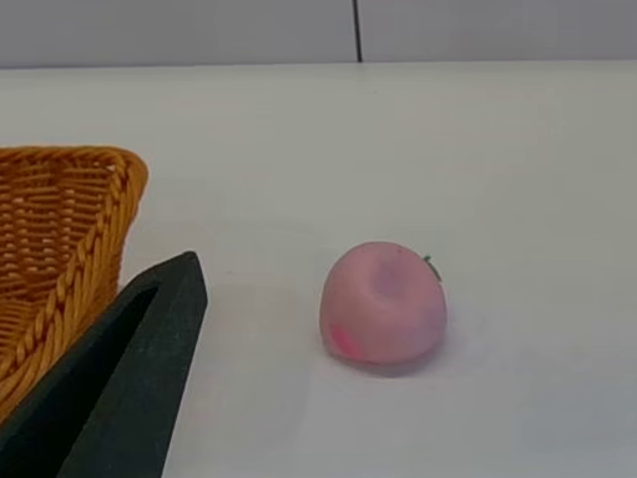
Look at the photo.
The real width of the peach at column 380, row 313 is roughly 5.8 centimeters.
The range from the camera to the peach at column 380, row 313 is 36.6 centimeters.
